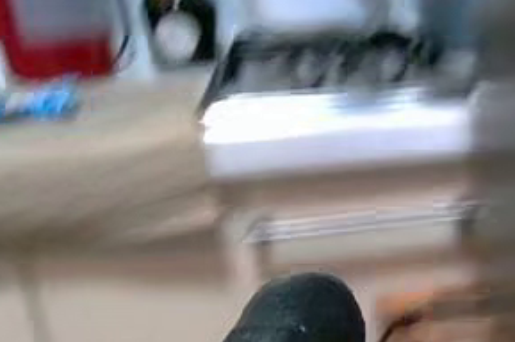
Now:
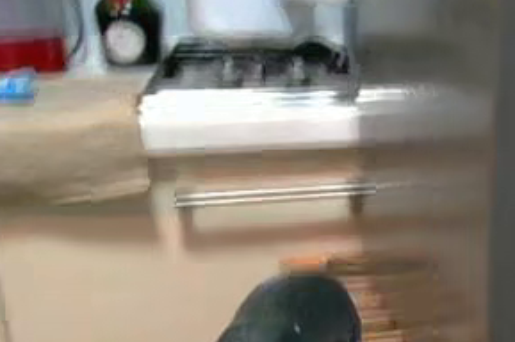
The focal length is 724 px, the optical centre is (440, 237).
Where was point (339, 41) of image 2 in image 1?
[418, 28]
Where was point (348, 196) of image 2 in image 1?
[455, 221]
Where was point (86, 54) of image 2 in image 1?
[134, 55]
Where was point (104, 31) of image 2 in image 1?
[153, 27]
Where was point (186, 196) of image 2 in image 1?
[261, 228]
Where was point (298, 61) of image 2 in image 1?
[389, 54]
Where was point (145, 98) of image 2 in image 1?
[207, 109]
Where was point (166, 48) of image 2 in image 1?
[224, 45]
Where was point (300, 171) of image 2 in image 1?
[396, 190]
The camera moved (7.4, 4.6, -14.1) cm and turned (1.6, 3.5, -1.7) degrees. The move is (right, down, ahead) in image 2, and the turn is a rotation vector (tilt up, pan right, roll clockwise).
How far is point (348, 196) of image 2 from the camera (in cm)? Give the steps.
Same point in image 1: (455, 221)
Lens distortion: small
Corrected for the turn = (455, 221) rotated by (-1.6, -3.5, 1.7) degrees = (411, 241)
Disparity in x = 411 - 348 = 63 px
Pixels from centre = 411 - 440 = -29 px
Depth = (focal length · move right - pixels from centre · move ahead) / disparity = (724 · 7.4 - (-29) · (-14.1)) / 63 = (5357.6 - 408.9) / 63 = 4948.7 / 63 = 78.6 cm
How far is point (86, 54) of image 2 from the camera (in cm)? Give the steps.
Same point in image 1: (134, 55)
Lens distortion: small
Corrected for the turn = (134, 55) rotated by (-1.6, -3.5, 1.7) degrees = (88, 62)
Disparity in y = 62 - 54 = 8 px, too small to triangulate
Depth by eye ≈ 108.9 cm
